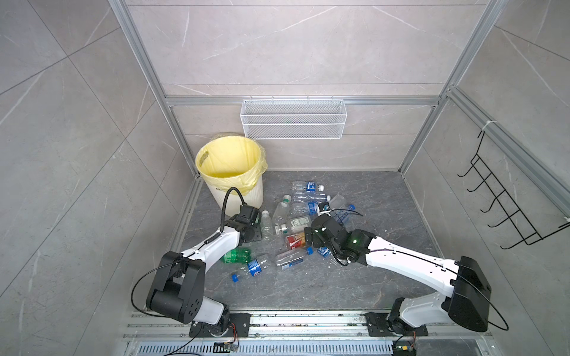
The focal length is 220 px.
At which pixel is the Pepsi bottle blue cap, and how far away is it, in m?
(254, 267), 0.827 m
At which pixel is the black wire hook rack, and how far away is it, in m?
(514, 213), 0.640 m
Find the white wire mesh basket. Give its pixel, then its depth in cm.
(257, 117), 98.5 cm
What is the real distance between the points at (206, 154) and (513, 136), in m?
1.081
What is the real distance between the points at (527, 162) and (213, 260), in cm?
87.8
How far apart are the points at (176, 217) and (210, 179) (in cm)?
43.1
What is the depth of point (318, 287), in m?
0.836
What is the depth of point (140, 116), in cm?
81.5
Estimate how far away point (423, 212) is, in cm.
111.3
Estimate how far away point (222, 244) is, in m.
0.560
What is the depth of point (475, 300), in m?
0.403
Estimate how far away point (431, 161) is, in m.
1.044
